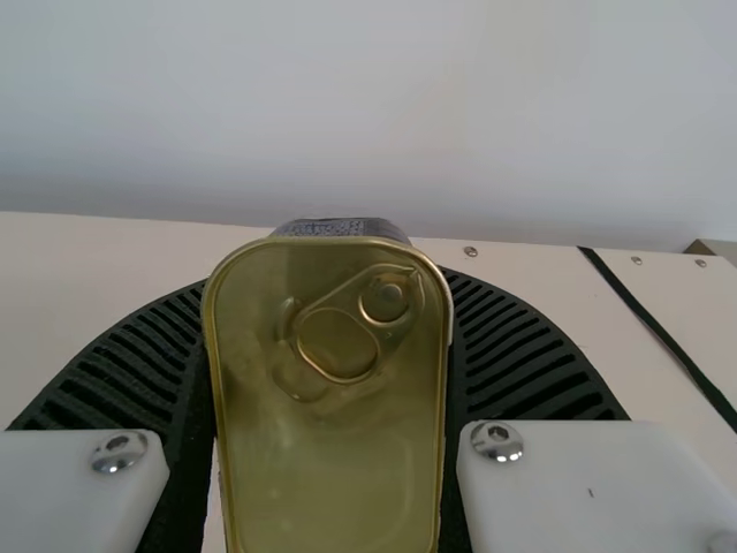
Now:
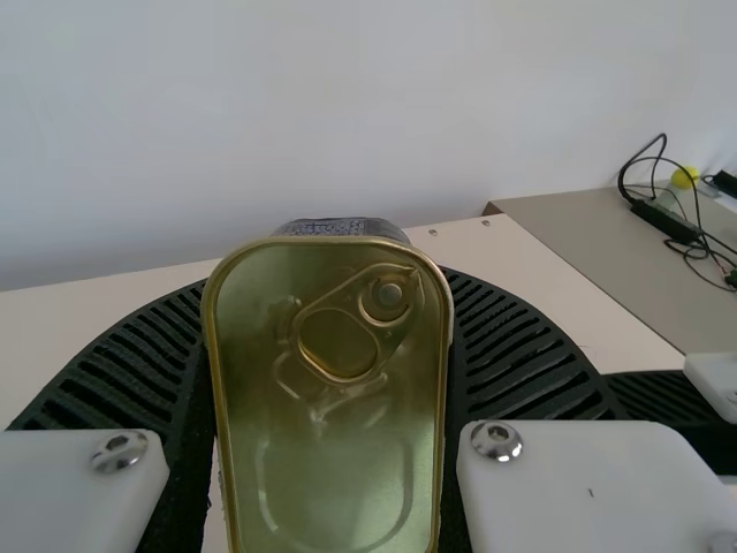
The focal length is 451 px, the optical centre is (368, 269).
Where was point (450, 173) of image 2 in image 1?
[668, 192]
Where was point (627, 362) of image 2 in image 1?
out of view
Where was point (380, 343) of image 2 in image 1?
moved
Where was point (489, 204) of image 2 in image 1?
[698, 241]
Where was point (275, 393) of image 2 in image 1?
moved
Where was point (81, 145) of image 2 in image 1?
[275, 70]
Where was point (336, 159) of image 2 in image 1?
[545, 146]
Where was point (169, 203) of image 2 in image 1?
[348, 161]
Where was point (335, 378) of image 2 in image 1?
moved
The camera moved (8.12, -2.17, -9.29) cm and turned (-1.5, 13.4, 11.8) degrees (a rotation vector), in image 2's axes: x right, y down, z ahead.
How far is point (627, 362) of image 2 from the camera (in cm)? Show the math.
In image 1: out of view, so can't triangulate
Depth by eye ≈ 60.1 cm
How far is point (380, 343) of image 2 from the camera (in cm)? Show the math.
In image 1: it moved, so can't triangulate
Depth by eye ≈ 10.4 cm
